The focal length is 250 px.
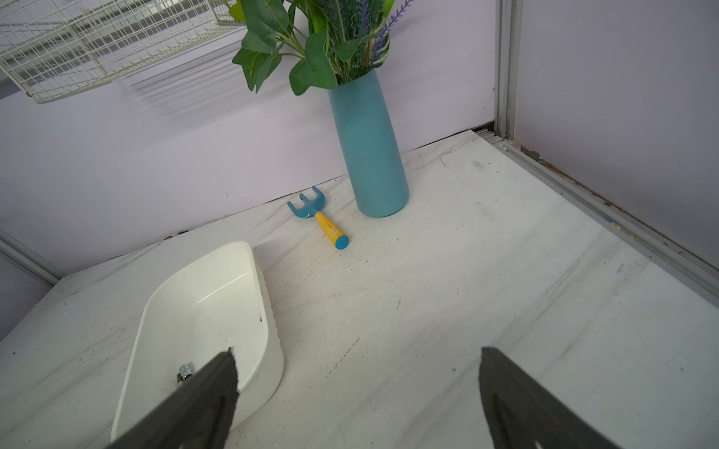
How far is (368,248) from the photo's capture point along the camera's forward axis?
40.9 centimetres

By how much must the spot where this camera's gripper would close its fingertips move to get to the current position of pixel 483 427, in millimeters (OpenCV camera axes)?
(109, 116, 120)

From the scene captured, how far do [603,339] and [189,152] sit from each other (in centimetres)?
70.1

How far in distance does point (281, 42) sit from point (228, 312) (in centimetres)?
36.5

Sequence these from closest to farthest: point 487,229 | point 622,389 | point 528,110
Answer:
point 622,389 → point 487,229 → point 528,110

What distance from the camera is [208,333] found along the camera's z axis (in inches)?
14.72

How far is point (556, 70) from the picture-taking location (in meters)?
0.413

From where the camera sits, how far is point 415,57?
19.45 inches

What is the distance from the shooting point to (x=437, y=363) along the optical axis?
0.261 meters

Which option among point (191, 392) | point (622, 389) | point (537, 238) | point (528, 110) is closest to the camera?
point (191, 392)

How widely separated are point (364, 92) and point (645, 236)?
0.388 m

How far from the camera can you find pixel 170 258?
57.2cm

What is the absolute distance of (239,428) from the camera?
272 mm

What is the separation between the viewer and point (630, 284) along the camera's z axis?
260mm

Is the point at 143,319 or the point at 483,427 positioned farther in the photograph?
the point at 143,319

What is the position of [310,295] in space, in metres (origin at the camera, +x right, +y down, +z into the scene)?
(-0.067, 0.106, 0.374)

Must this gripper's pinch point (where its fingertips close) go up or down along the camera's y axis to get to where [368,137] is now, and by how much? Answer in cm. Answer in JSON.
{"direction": "up", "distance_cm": 16.1}

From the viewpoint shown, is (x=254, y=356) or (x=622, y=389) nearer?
(x=622, y=389)

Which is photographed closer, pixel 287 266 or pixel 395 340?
pixel 395 340

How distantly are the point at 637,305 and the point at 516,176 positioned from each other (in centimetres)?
23.4

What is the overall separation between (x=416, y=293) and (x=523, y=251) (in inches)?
5.73

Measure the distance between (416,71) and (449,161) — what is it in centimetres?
18.2

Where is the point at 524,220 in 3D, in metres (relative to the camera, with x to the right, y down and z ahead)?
(0.240, 0.003, 0.357)

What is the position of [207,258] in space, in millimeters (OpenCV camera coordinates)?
(-242, 61, 413)

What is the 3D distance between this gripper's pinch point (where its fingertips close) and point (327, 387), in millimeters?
220

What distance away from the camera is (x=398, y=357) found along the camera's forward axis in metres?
0.276

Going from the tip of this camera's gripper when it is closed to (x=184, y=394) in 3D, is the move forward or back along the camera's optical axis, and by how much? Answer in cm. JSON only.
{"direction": "back", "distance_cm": 2.3}
